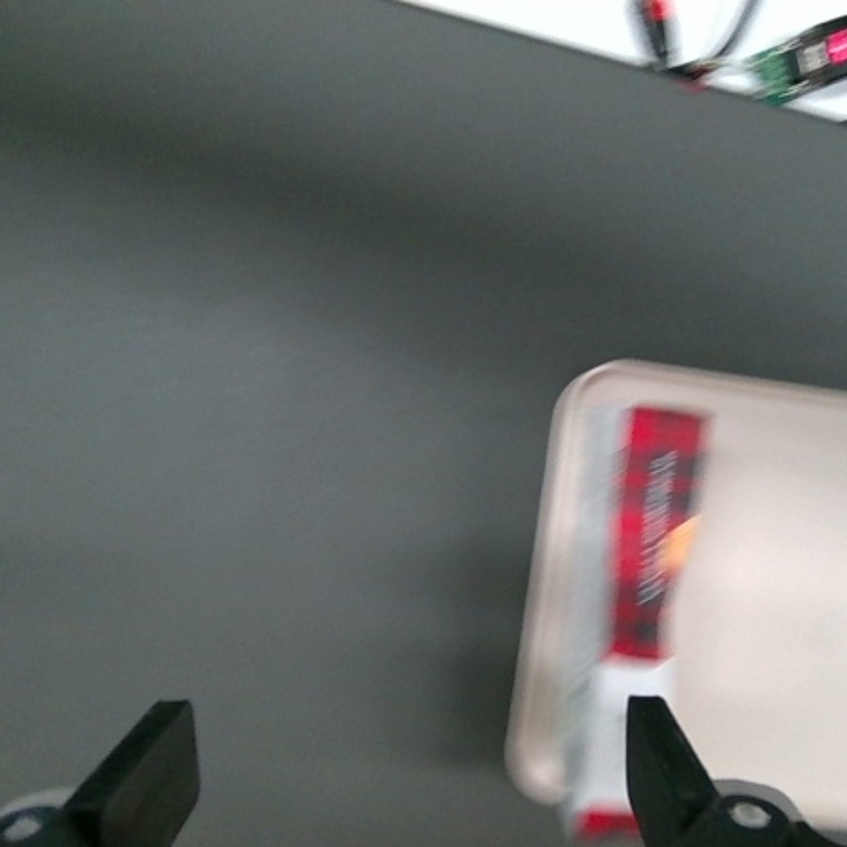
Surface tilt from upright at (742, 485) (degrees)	90
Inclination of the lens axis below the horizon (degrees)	89
